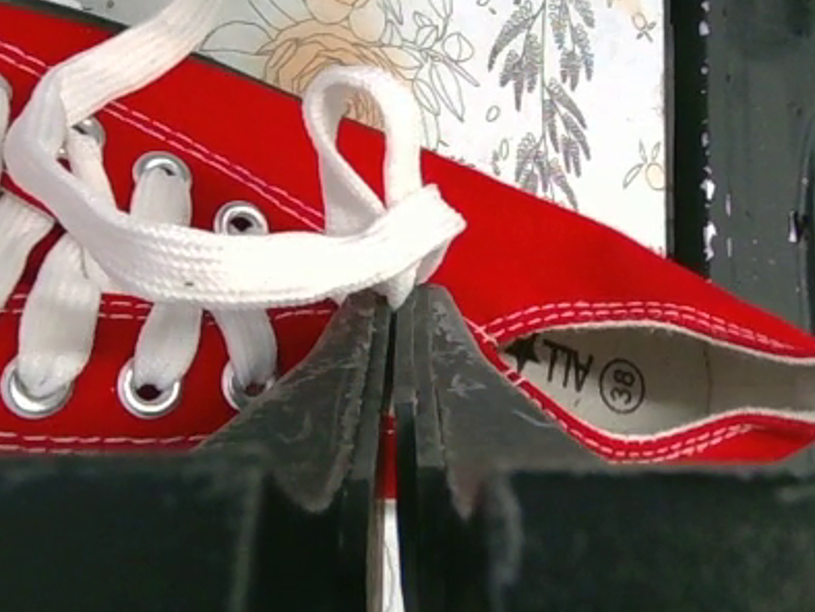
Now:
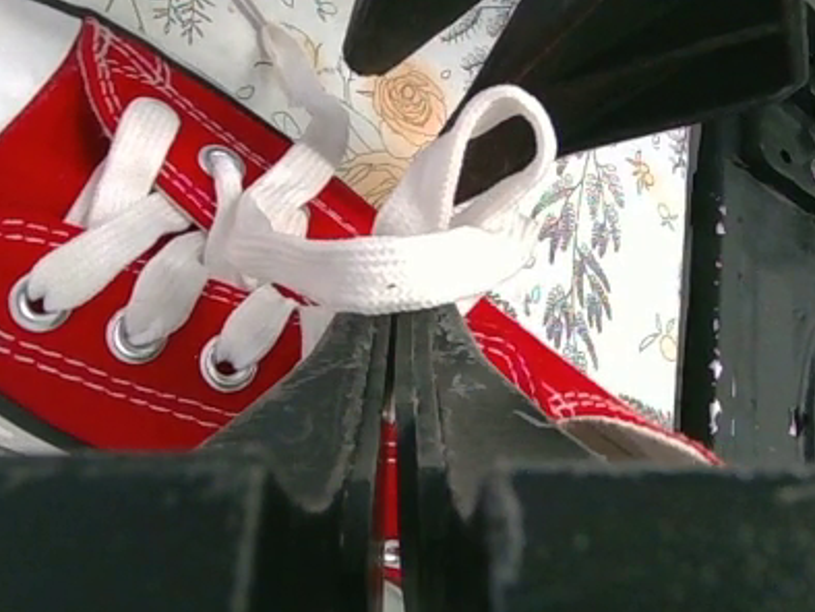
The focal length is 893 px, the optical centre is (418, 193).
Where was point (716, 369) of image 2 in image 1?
[708, 188]
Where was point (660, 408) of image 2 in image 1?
[651, 241]
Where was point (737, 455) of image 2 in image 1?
[734, 277]
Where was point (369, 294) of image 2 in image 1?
moved
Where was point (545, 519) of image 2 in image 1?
on the gripper
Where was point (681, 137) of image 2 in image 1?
out of view
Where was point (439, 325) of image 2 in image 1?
on the gripper
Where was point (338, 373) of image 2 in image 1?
on the gripper
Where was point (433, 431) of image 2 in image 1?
on the gripper
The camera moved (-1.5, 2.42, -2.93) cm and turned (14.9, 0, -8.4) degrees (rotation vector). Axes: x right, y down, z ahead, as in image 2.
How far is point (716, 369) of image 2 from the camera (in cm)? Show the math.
Match in image 1: (708, 188)
Lens distortion: small
Corrected for the turn = (708, 188) rotated by (-14.9, 0, 8.4) degrees = (700, 469)
Disparity in y = 469 - 369 = 100 px
Pixels from centre = 469 - 193 = 276 px
Depth = (focal length × move down - pixels from centre × move ahead) / disparity = (893 × 2.42 - 276 × (-2.93)) / 100 = (2161.06 - (-808.68)) / 100 = 2969.74 / 100 = 29.7 cm
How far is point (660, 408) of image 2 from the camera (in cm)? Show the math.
Match in image 1: (651, 241)
Lens distortion: small
Corrected for the turn = (651, 241) rotated by (-14.9, 0, 8.4) degrees = (636, 518)
Disparity in y = 518 - 408 = 110 px
Pixels from centre = 518 - 193 = 325 px
Depth = (focal length × move down - pixels from centre × move ahead) / disparity = (893 × 2.42 - 325 × (-2.93)) / 110 = (2161.06 - (-952.25)) / 110 = 3113.31 / 110 = 28.3 cm
